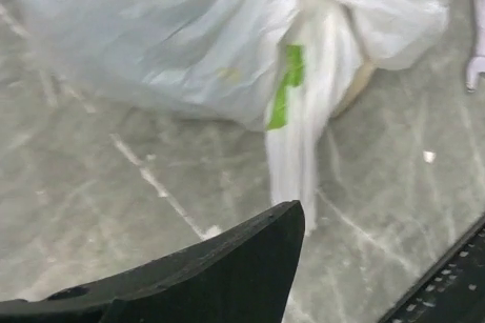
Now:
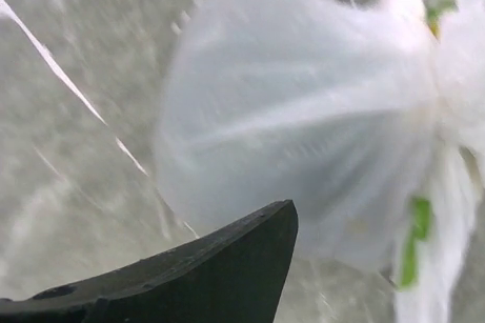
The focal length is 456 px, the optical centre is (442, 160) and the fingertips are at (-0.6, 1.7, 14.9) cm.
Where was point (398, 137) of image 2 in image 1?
out of view
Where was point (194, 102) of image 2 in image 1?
out of view
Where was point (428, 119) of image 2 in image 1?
out of view
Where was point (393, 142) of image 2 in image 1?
out of view
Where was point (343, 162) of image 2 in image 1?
[208, 5]
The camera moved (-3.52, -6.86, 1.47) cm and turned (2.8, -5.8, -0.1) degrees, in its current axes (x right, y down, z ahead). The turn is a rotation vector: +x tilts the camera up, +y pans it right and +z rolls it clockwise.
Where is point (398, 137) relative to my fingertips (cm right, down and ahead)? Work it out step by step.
Match in image 1: out of view, so can't triangulate
Estimated depth: about 21.3 cm
Right of the camera = (x - centre x) * depth / focal length = (398 - 442) * 21.3 / 456 = -2.1 cm
Down from the camera = (y - centre y) * depth / focal length = (137 - 160) * 21.3 / 456 = -1.1 cm
Offset = (right, down, depth) - fingertips = (-2.1, -1.1, 21.3) - (-0.6, 1.7, 14.9) = (-1.5, -2.8, 6.4) cm
Would the fingertips close on that exact spot? no
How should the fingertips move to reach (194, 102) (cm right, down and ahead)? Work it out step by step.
Match in image 1: out of view, so can't triangulate
Estimated depth: about 20.5 cm
Right of the camera: about -11.3 cm
Down from the camera: about -2.6 cm
Offset = (right, down, depth) - fingertips = (-11.3, -2.6, 20.5) - (-0.6, 1.7, 14.9) = (-10.7, -4.3, 5.6) cm
Would the fingertips close on that exact spot? no
